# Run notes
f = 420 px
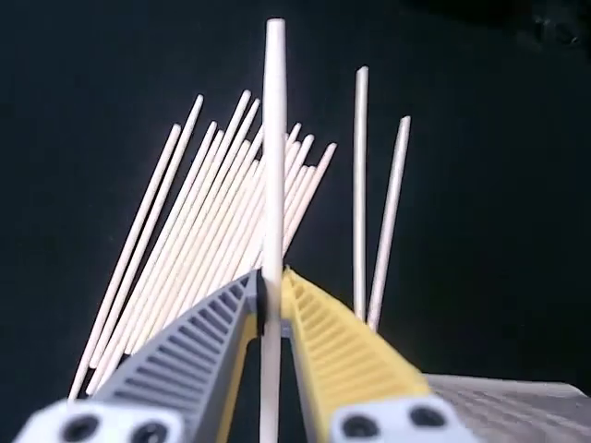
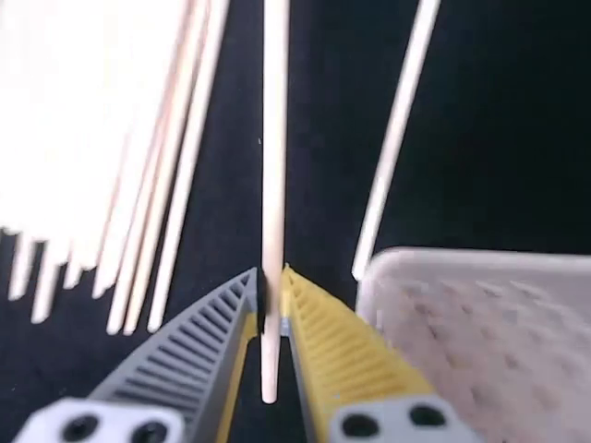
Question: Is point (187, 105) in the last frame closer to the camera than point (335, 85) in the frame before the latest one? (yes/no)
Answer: yes

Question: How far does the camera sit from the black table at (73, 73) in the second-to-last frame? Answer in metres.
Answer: 0.295 m

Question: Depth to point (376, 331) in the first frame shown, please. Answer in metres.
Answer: 0.275 m

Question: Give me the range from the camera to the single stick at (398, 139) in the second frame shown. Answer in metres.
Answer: 0.177 m

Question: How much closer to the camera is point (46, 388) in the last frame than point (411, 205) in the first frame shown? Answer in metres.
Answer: 0.074 m

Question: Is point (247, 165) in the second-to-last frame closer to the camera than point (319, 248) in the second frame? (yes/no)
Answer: no

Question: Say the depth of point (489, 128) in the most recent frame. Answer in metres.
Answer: 0.176 m

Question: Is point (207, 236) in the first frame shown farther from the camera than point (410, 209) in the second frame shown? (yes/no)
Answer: yes

